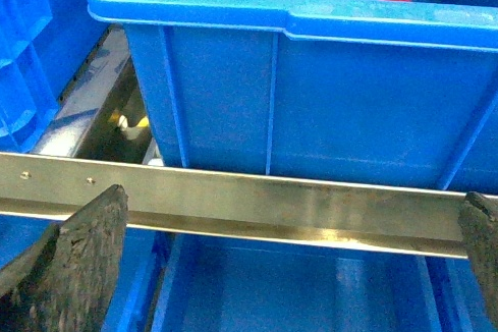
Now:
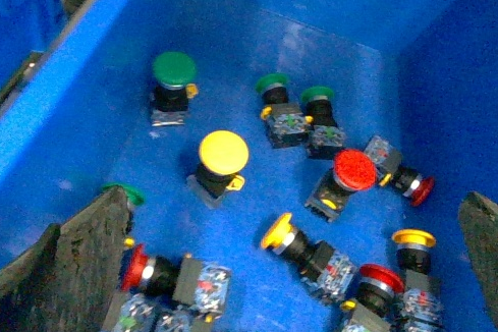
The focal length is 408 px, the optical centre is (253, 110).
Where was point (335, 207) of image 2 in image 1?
hidden
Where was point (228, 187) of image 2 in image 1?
hidden
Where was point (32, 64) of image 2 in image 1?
hidden
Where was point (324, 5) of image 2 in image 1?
out of view
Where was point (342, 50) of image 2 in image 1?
out of view
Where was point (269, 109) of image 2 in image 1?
hidden
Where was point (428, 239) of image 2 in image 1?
out of view
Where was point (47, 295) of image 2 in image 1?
on the gripper
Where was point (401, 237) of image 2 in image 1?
hidden
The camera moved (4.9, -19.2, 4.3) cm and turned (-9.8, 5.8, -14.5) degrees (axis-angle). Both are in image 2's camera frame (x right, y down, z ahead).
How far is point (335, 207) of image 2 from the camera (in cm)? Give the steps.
Match in image 1: hidden, so can't triangulate
Estimated depth ≈ 36.7 cm
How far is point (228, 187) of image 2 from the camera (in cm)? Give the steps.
Match in image 1: hidden, so can't triangulate
Estimated depth ≈ 34.8 cm
